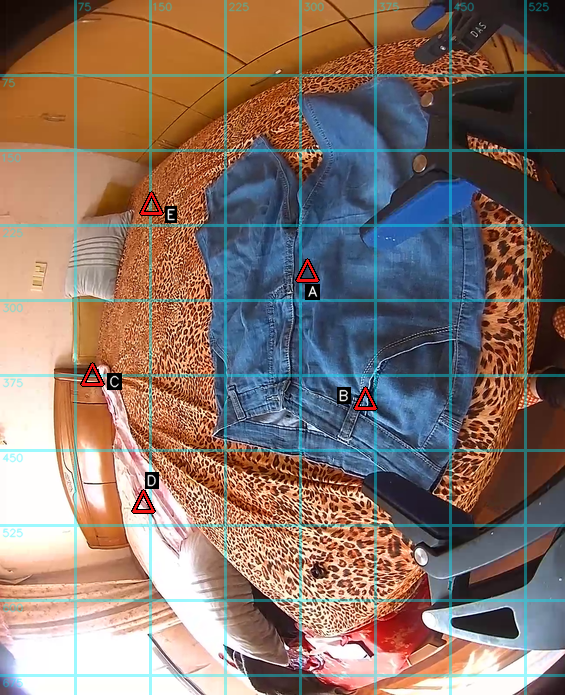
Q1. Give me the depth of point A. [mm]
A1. 346 millimetres

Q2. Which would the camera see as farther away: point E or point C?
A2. point C

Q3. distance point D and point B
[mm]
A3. 1492 millimetres

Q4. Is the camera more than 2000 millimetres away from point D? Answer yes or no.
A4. no

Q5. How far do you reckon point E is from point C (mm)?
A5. 1191 millimetres

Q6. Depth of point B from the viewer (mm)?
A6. 277 millimetres

